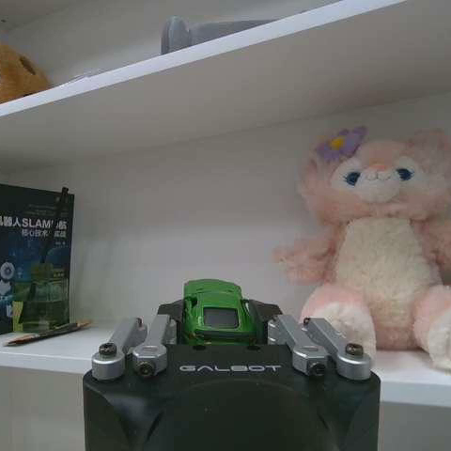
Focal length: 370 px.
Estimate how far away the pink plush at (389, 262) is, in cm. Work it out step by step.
Physical span ≈ 24.0 cm
Edge pixels: (389, 141), (389, 349)
Span in the image = 349 − 141 = 208 px
Distance = focal length × physical span / span in the image = 370 × 24.0 / 208 = 42.7 cm
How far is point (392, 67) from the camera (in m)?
0.43
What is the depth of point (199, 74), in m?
0.42
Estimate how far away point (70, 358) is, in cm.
44.0
